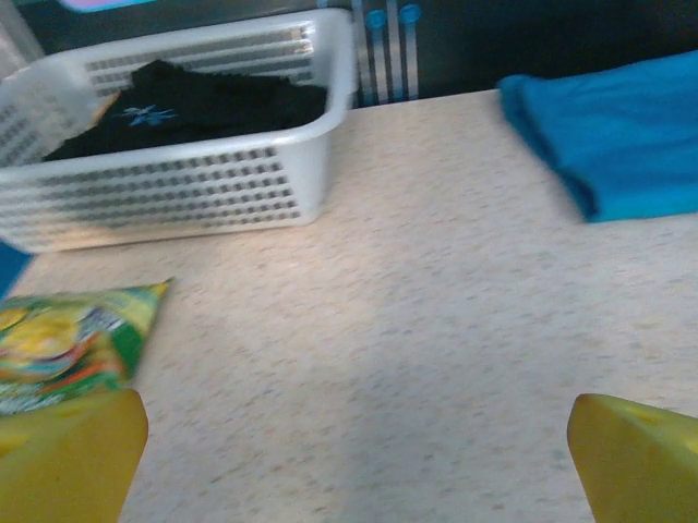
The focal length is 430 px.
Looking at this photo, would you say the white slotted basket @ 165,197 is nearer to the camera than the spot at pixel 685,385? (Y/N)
N

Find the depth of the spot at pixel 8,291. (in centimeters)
about 35.5 cm

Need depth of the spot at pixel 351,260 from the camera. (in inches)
about 12.8 in

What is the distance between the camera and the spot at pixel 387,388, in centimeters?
about 24.8 cm

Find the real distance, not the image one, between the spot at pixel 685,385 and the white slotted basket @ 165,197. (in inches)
about 13.7 in

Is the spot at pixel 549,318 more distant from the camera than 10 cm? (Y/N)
Y

